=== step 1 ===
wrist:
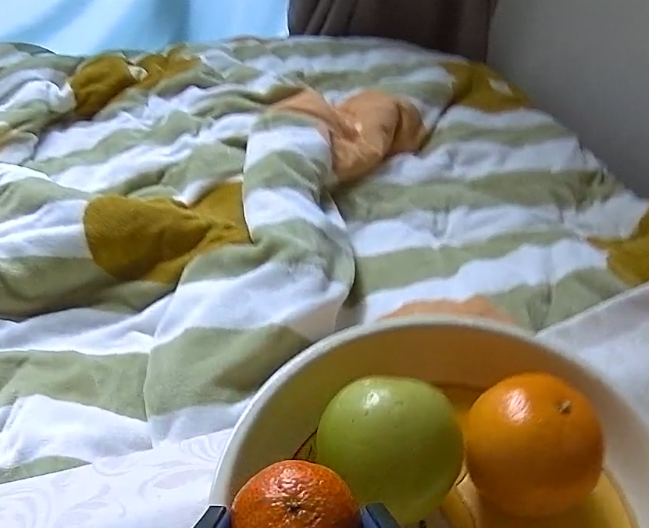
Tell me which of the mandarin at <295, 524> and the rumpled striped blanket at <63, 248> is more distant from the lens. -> The rumpled striped blanket is the farther one.
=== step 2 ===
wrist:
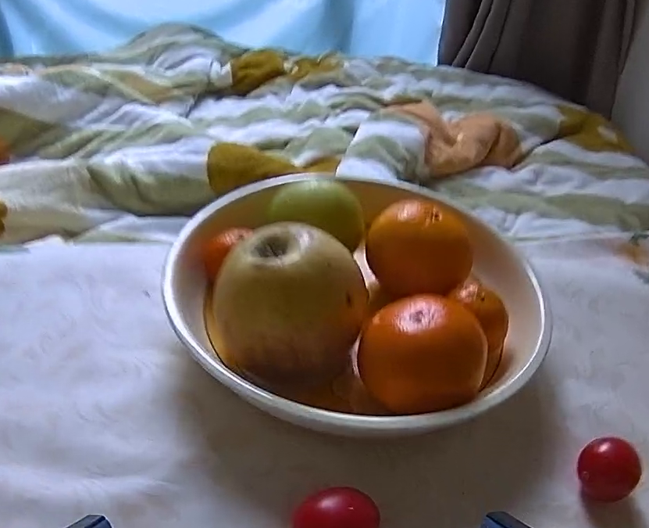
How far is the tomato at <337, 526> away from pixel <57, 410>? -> Estimated: 142 mm.
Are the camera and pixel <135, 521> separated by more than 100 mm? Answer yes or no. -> yes
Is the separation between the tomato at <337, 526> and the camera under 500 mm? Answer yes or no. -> yes
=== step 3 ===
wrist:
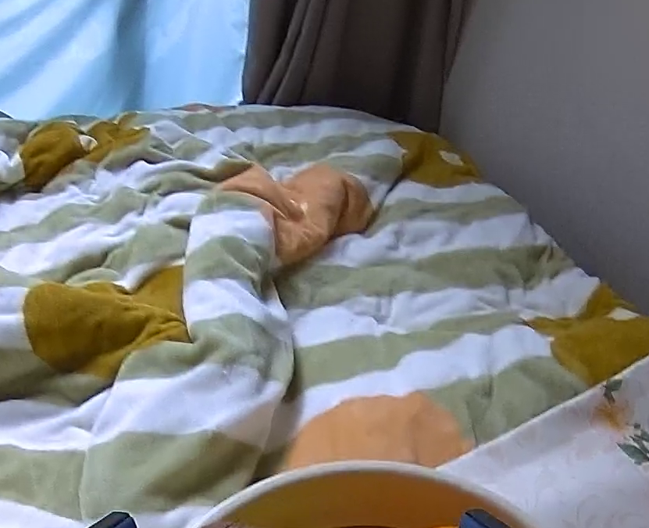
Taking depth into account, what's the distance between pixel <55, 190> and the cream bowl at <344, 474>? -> Straight line: 729 mm.
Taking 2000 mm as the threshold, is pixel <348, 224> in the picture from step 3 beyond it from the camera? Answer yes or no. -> no
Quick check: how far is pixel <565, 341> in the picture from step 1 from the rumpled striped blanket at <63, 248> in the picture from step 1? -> Around 445 mm.
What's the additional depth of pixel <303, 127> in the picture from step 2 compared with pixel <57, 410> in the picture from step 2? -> My estimate is 666 mm.
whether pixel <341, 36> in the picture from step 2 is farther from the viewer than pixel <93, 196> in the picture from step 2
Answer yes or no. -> yes
